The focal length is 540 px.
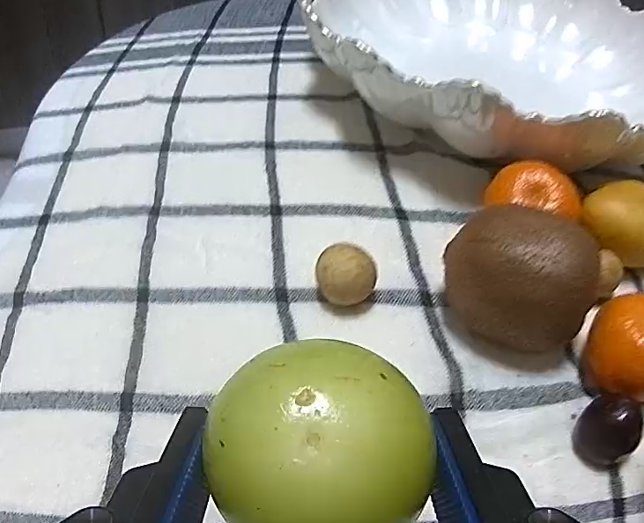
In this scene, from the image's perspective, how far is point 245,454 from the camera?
0.291 ft

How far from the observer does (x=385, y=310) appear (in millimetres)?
228

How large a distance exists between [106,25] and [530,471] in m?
0.954

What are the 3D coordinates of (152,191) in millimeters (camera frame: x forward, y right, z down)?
(274, -89, -37)

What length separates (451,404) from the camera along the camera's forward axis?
7.73 inches

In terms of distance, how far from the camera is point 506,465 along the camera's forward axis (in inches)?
7.04

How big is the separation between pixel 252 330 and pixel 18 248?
132mm

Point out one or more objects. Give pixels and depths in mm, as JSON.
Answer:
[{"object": "green fruit", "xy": [317, 451], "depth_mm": 86}]

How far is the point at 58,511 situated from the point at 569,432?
0.192 meters

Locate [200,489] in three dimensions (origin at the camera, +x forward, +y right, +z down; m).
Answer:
(0.095, -0.023, 0.043)

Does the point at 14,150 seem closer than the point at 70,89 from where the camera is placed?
No

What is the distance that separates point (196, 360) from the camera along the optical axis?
0.678 ft

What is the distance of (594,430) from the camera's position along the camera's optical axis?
173mm

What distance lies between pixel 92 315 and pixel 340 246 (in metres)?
0.111

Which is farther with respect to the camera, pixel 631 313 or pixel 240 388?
pixel 631 313

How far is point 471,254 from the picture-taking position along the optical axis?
0.654ft

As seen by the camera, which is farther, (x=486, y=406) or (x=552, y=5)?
(x=552, y=5)

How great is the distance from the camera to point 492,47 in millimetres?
395
